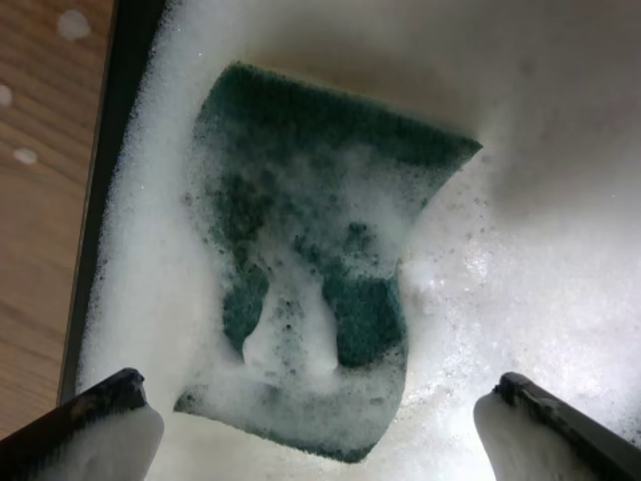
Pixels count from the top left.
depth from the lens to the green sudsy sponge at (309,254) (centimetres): 12.3
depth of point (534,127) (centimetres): 11.8
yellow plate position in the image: not in the image
